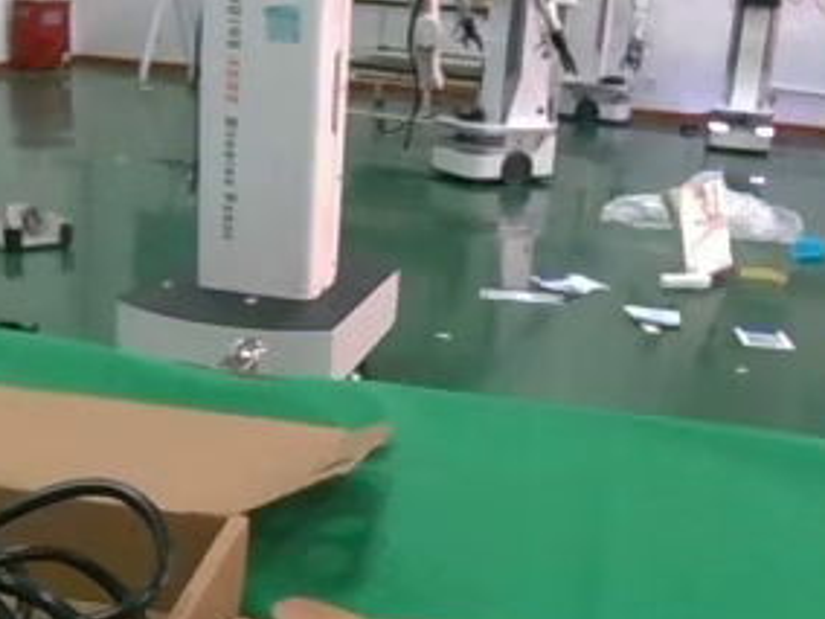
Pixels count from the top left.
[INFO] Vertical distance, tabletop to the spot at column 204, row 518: 2 inches
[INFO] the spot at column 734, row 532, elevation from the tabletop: 0 inches
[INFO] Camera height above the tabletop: 11 inches
